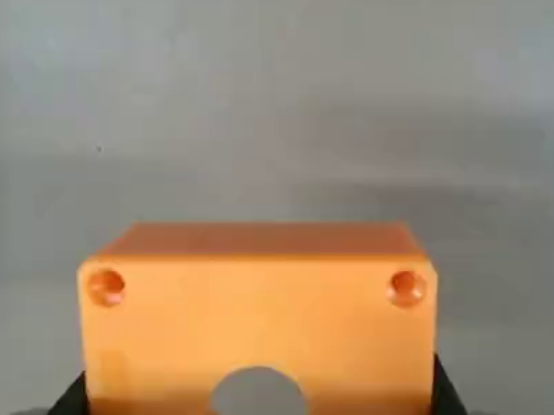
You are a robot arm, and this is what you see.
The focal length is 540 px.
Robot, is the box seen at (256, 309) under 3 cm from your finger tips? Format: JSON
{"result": false}
